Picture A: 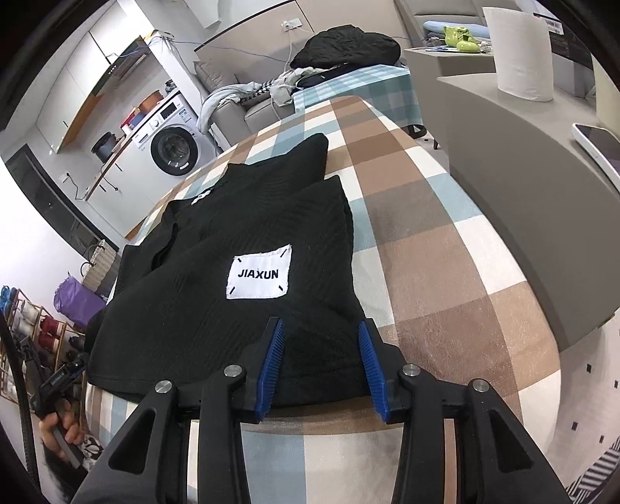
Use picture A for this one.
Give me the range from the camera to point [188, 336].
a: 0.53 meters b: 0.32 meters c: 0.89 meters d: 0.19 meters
d: 0.19 meters
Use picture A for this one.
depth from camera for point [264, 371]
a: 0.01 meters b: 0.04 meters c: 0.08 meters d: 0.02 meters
c: 0.08 meters
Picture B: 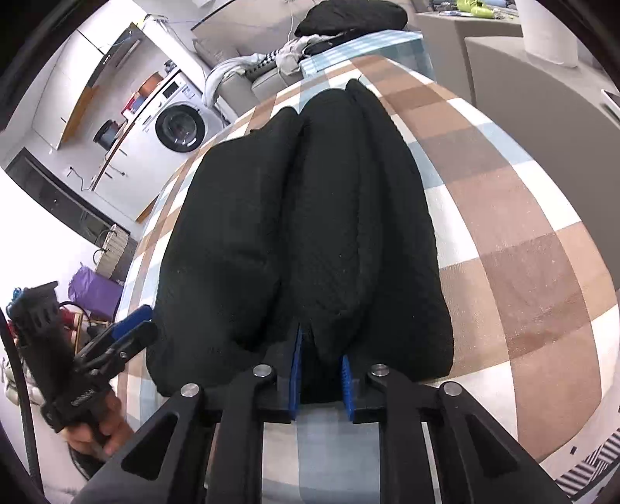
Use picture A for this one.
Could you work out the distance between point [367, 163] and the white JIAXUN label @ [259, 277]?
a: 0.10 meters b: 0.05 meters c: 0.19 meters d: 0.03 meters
c: 0.19 meters
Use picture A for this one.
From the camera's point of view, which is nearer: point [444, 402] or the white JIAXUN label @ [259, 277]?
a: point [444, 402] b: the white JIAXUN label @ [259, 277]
a: point [444, 402]
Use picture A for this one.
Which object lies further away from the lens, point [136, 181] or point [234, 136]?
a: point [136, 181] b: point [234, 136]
a: point [136, 181]
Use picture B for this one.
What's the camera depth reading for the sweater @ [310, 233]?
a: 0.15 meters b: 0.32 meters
a: 0.15 meters
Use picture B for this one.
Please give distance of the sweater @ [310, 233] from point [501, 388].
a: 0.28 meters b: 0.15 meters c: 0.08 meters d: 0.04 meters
b: 0.15 meters
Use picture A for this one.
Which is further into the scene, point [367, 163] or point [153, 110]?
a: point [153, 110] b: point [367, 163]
a: point [153, 110]
